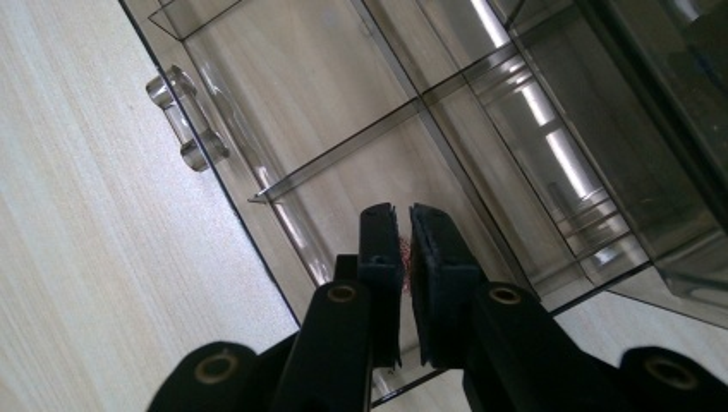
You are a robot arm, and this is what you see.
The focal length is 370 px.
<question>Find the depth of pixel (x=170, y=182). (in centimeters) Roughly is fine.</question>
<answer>14 cm</answer>
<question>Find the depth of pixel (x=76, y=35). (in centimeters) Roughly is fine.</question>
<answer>15 cm</answer>
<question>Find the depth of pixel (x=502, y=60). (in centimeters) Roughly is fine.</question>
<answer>13 cm</answer>
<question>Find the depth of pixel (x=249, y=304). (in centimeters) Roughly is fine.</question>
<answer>14 cm</answer>
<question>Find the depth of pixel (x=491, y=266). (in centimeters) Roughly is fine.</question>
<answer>13 cm</answer>
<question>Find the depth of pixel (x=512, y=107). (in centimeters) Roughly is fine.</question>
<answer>13 cm</answer>
